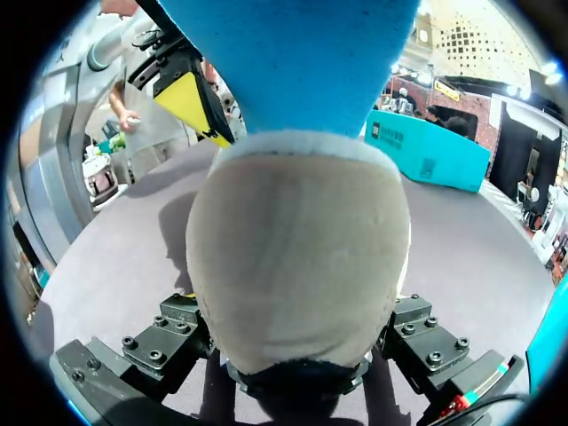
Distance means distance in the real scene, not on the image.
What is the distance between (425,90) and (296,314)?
21.497ft

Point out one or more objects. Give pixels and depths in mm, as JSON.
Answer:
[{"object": "shoe", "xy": [297, 257], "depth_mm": 47}]

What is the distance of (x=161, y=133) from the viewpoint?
65.9 centimetres

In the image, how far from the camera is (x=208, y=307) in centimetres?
5.1

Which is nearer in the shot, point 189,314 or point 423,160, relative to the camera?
point 189,314

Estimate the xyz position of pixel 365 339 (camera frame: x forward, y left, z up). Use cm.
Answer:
(5.1, -2.4, -4.2)

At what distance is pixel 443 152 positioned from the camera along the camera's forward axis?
30.9 centimetres

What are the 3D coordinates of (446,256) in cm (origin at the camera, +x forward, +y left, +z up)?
(17.0, -18.2, -4.7)

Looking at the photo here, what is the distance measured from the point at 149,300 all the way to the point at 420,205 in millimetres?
384

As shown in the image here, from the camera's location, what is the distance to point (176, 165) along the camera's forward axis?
0.388 m

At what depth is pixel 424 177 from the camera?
1.145 feet

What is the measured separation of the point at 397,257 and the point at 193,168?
42.8 centimetres

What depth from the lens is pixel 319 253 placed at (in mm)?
47

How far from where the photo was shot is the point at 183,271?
14.4cm

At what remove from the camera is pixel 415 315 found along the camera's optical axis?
0.210 feet

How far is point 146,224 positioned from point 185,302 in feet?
0.644

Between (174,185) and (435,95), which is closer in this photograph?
(174,185)

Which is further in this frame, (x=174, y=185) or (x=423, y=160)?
(x=423, y=160)
